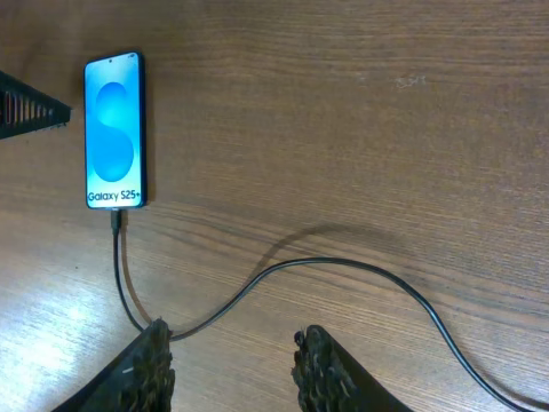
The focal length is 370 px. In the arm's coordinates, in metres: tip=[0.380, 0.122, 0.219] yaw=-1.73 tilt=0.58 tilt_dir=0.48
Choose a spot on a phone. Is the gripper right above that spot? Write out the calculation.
Phone: at (113, 73)
Where the gripper would land: (340, 254)
Offset right in the image ≈ -0.227 m
Offset up in the image ≈ 0.177 m
Image right, in the arm's axes = (cos(yaw), sin(yaw)) = (cos(-1.73), sin(-1.73)) = (-0.159, -0.987)
Image up, in the arm's axes = (-sin(yaw), cos(yaw)) = (0.987, -0.159)
Move = offset right × image right + offset up × image up = -0.227 × (-0.159, -0.987) + 0.177 × (0.987, -0.159) = (0.211, 0.196) m
Target = tip + move = (0.380, 0.122) + (0.211, 0.196) = (0.591, 0.318) m
Length of the move = √(0.211² + 0.196²) = 0.288 m
Lined up (within 0.02 m)? 0.288 ≥ 0.02, so no
